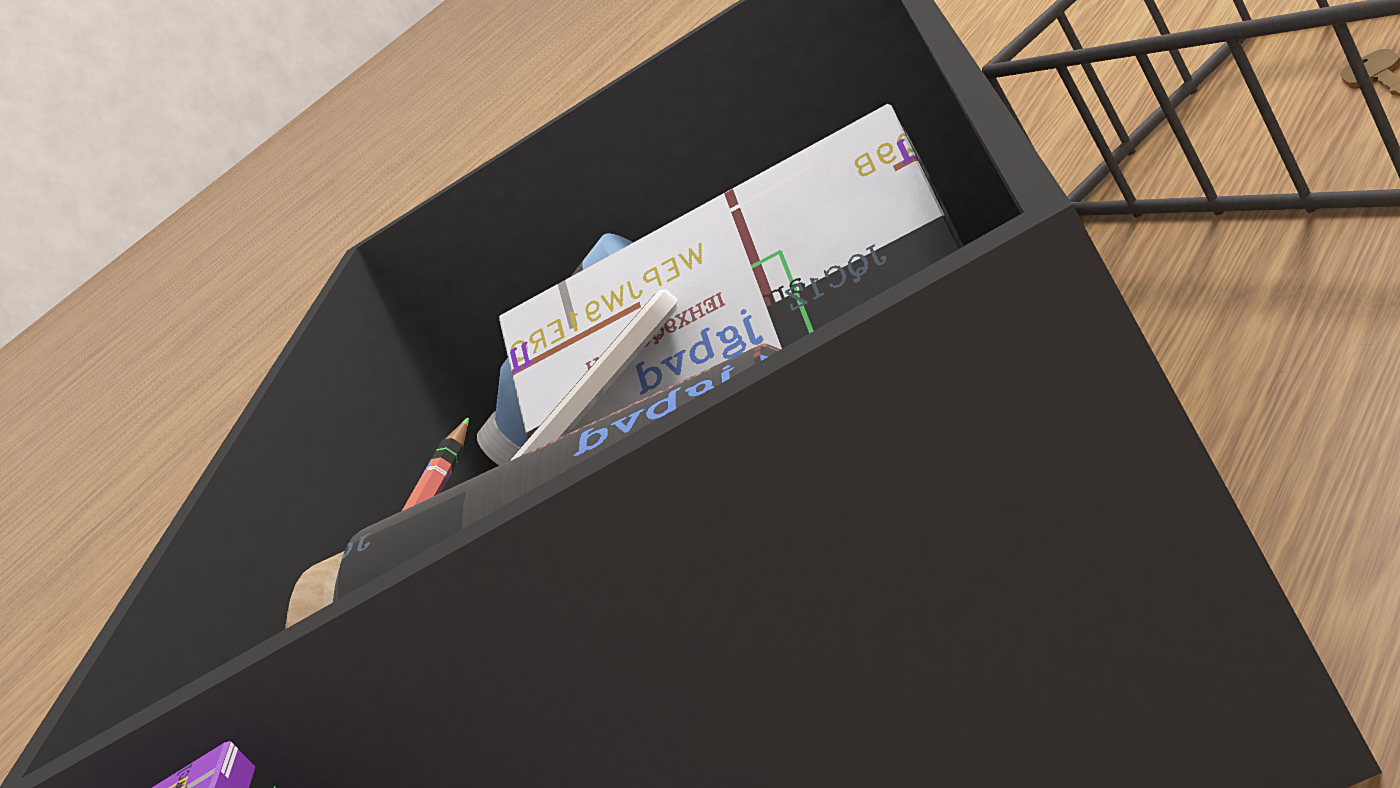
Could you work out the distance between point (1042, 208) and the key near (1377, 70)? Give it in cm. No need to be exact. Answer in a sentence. Point (1042, 208) and the key near (1377, 70) sit about 42 centimeters from each other.
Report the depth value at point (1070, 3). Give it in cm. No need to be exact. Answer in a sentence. Looking through the camera, point (1070, 3) is about 69 centimeters away.
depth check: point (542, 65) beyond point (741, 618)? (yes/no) yes
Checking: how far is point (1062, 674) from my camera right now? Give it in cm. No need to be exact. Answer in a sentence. The picture puts point (1062, 674) at a depth of 34 centimeters.
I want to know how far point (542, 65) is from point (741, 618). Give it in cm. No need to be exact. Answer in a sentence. Between point (542, 65) and point (741, 618), the distance is 184 centimeters.
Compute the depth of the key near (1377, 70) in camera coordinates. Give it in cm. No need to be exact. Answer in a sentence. The distance between the lens and the key near (1377, 70) is 63 centimeters.
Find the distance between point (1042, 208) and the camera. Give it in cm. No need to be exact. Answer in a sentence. The estimated depth of point (1042, 208) from the camera is 30 centimeters.
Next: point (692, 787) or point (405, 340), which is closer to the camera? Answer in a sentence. In this photo, of point (692, 787) and point (405, 340), the one closer to the camera is point (692, 787).
